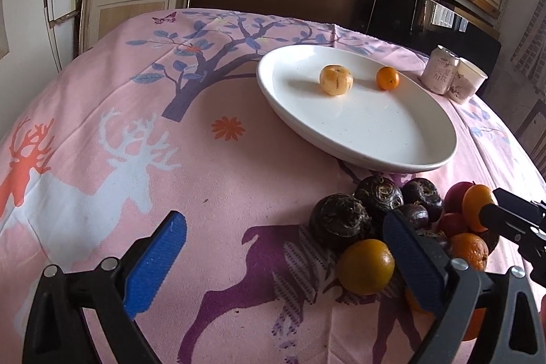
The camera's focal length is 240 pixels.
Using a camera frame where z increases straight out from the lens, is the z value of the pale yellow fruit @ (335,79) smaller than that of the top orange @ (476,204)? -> no
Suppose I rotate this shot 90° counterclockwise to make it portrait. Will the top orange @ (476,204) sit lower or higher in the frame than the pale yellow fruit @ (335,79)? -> higher
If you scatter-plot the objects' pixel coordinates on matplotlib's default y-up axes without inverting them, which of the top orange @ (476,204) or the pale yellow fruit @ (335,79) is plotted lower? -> the pale yellow fruit
